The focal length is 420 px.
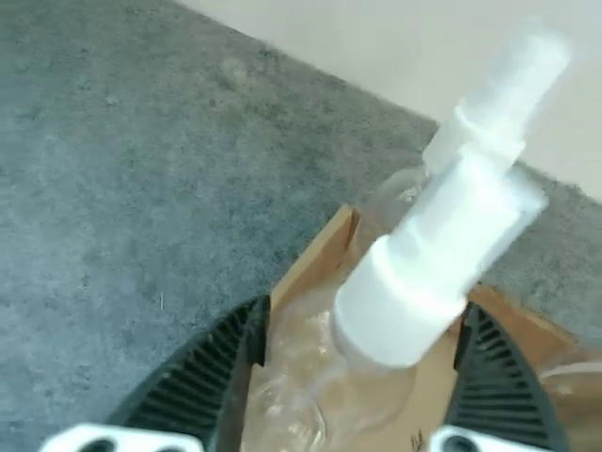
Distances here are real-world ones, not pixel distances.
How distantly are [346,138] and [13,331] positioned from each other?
8.22 inches

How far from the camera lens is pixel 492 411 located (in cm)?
8.3

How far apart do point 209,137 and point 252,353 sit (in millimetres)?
188

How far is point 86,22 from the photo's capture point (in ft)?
0.998

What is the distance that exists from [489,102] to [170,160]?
19.1cm

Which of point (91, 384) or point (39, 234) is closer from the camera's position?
point (91, 384)

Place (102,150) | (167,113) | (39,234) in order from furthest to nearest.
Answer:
(167,113), (102,150), (39,234)

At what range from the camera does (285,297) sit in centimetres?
17.1

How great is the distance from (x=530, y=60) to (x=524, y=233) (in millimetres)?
183

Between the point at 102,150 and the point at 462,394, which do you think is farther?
the point at 102,150

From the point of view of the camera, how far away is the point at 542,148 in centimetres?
28.5

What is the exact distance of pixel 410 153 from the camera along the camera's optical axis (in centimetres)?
28.3

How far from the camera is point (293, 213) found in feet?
0.793

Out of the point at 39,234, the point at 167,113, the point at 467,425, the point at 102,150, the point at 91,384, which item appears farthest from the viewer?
the point at 167,113

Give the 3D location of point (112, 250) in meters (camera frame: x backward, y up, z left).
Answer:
(-0.212, -0.012, 0.099)

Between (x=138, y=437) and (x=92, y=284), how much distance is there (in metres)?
0.153

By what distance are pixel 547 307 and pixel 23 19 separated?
388 mm

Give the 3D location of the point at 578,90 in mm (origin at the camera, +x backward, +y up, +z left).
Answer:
(-255, 81, -160)

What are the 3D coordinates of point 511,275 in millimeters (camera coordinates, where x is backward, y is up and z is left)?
(-241, -28, -113)

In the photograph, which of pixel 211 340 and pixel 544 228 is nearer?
pixel 211 340

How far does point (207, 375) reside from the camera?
8.7cm

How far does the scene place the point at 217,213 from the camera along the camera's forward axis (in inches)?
9.21

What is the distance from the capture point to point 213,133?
266mm
